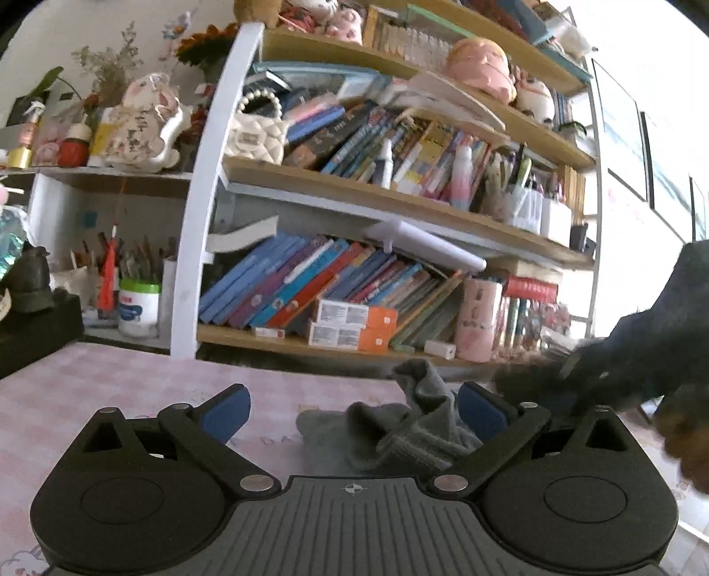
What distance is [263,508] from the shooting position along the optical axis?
5.3cm

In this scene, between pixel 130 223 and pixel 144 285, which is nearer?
pixel 144 285

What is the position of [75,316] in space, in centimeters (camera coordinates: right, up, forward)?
(-47.0, -1.6, 41.0)

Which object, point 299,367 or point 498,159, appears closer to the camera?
point 299,367

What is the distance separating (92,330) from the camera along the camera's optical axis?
1.527 feet

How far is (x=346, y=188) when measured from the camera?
522 mm

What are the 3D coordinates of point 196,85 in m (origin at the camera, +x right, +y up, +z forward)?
(-0.361, 0.503, 0.565)

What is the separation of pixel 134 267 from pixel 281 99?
430mm

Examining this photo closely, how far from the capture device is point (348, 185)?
0.520 m

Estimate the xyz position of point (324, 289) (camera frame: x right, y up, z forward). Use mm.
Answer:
(-54, 32, 595)

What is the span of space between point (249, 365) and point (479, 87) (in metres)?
0.717

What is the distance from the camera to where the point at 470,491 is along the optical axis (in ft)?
0.178

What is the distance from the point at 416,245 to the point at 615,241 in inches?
49.96

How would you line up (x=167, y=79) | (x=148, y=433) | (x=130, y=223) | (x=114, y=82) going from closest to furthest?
1. (x=148, y=433)
2. (x=167, y=79)
3. (x=114, y=82)
4. (x=130, y=223)

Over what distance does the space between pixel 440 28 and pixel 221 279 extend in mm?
785

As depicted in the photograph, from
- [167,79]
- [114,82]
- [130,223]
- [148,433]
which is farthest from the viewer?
[130,223]

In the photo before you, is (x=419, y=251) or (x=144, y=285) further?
(x=419, y=251)

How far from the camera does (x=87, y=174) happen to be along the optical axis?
445 millimetres

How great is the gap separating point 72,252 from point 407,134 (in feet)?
2.514

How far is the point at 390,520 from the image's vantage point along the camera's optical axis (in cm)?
5.0

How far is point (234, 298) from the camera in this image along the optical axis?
556 mm

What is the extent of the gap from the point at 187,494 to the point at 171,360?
0.451 metres

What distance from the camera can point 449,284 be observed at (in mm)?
665
